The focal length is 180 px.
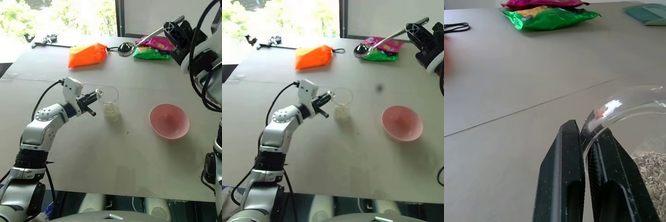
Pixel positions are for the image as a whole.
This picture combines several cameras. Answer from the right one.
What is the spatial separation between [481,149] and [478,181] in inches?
1.25

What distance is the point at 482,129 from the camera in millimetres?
185

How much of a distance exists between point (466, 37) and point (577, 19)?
0.807 ft

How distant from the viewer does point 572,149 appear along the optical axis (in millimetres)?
67

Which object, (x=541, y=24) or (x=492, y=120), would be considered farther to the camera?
(x=541, y=24)

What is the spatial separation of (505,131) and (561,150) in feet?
0.428

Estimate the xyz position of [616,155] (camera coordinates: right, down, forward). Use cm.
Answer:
(2.3, 1.6, 6.6)

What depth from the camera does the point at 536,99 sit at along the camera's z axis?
22.4cm

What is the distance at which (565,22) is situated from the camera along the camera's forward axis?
1.364ft

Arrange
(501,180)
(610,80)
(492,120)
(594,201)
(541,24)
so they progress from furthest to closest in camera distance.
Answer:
1. (541,24)
2. (610,80)
3. (492,120)
4. (501,180)
5. (594,201)

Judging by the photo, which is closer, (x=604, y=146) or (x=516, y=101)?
(x=604, y=146)

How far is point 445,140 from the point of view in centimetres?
17.1

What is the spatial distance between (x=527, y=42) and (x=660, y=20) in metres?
0.407

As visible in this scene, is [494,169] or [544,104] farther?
[544,104]

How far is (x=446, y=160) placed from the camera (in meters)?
0.157

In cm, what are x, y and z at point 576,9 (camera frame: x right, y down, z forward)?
(5.3, -25.3, 44.9)

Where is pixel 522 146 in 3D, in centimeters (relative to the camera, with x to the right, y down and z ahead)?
(-3.0, 3.4, 17.2)

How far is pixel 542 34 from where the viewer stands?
1.257 feet

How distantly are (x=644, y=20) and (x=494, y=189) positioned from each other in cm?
58.3

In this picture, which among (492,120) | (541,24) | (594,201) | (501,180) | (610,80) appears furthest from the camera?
(541,24)

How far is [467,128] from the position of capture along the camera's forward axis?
18.3 cm

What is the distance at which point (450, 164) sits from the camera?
154mm

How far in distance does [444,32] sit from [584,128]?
0.381 meters
